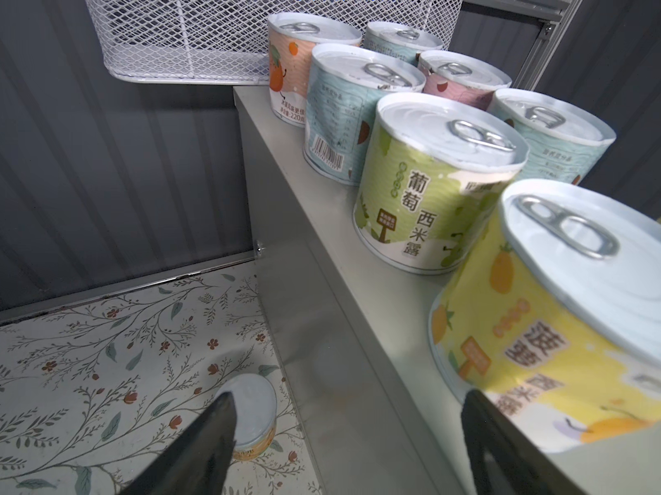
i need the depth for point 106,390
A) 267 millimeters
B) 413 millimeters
B) 413 millimeters

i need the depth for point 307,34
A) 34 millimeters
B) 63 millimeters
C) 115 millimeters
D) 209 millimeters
D) 209 millimeters

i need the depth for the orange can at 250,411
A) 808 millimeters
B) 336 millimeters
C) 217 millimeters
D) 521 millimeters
B) 336 millimeters

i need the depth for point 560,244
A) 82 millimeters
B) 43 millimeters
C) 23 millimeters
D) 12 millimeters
A) 82 millimeters

